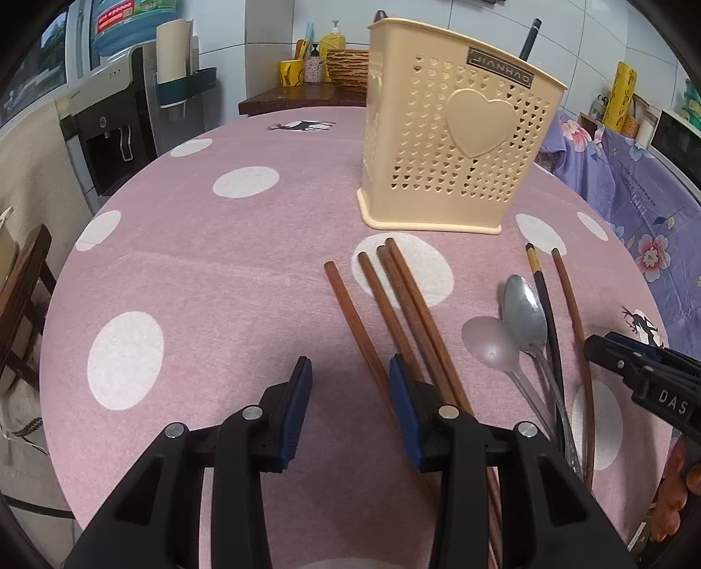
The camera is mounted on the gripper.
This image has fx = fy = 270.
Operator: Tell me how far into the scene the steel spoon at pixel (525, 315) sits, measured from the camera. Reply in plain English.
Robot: From where the picture was taken, the steel spoon at pixel (525, 315) is about 148 mm away.
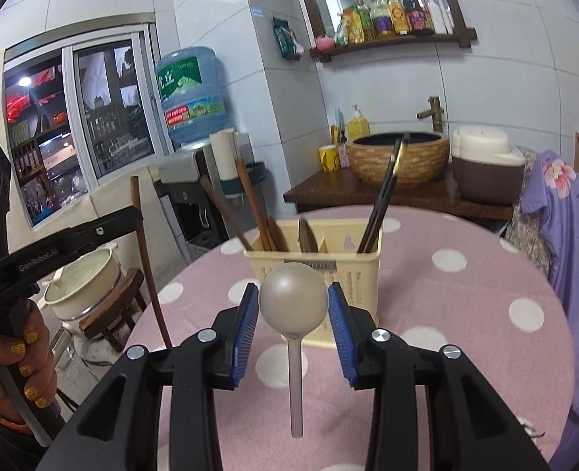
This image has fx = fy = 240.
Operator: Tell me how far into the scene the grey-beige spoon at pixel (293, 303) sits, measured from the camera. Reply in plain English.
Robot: From where the picture was taken, the grey-beige spoon at pixel (293, 303) is about 119 mm away.
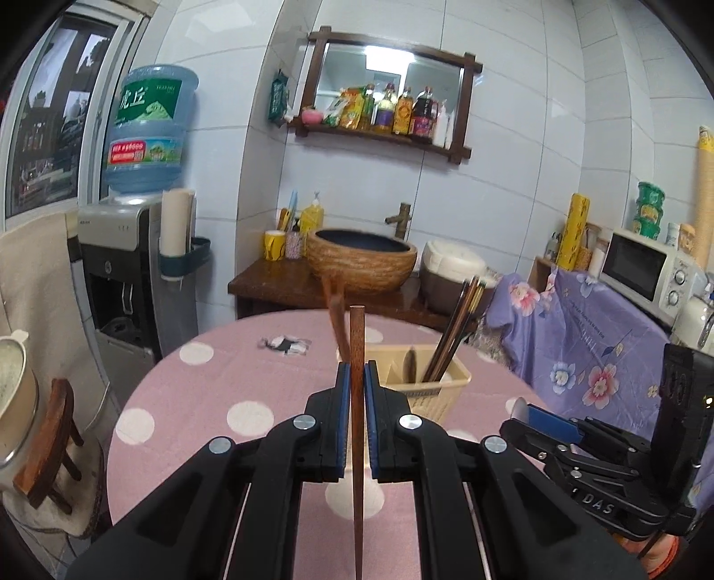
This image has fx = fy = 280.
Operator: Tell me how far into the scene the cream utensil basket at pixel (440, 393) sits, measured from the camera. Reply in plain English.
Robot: From where the picture was taken, the cream utensil basket at pixel (440, 393) is about 271 mm away.
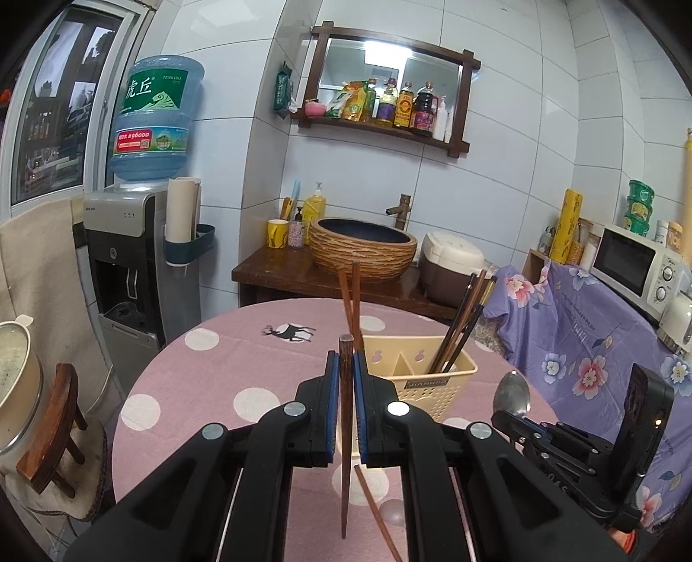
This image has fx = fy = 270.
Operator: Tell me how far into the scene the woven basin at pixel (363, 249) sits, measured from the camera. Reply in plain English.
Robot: From where the picture was taken, the woven basin at pixel (363, 249) is about 771 mm away.
